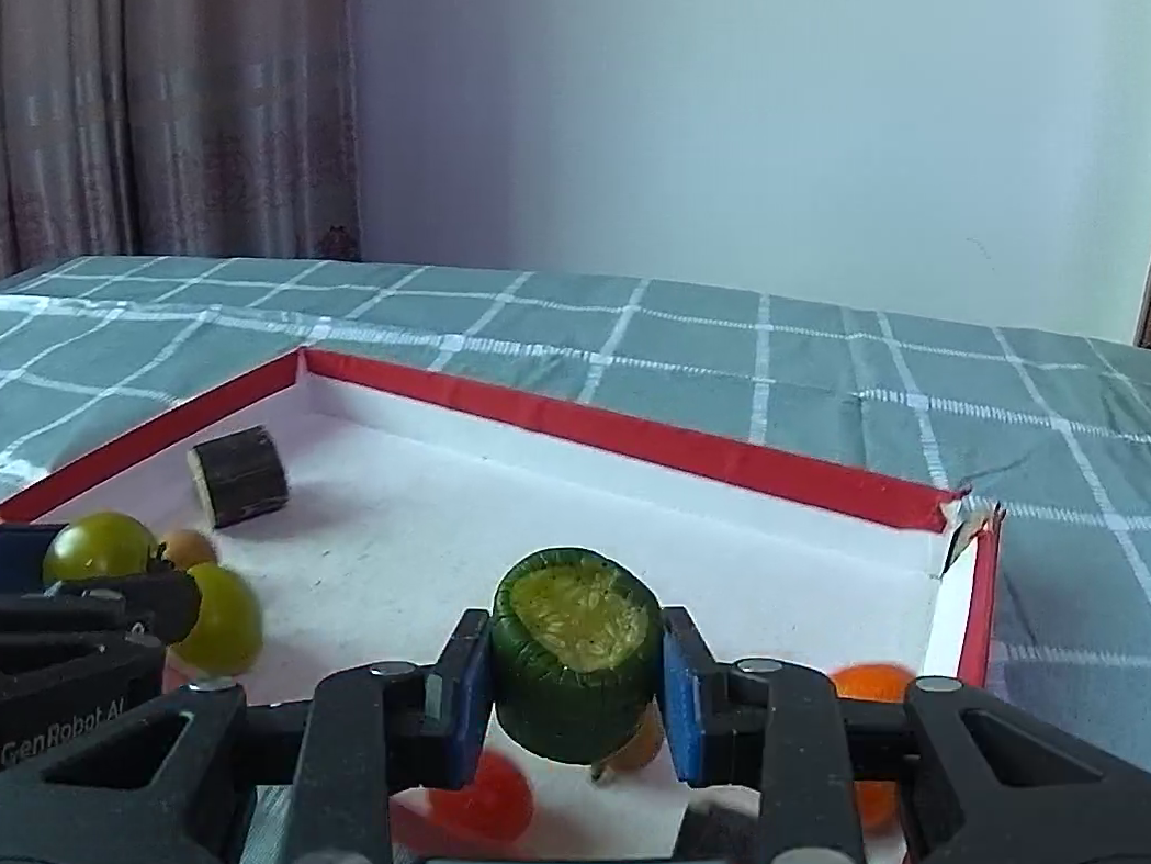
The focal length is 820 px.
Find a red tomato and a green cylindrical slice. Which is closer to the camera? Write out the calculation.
Red tomato: pixel (494, 804), depth ≈ 17.9 cm
Green cylindrical slice: pixel (573, 625), depth ≈ 13.0 cm
Compare the depths: 13.0 < 17.9
Answer: green cylindrical slice
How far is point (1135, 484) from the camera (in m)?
0.359
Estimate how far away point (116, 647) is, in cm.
12.5
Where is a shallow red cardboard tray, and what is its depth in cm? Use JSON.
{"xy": [427, 481], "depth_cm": 34.7}
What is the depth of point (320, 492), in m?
0.336
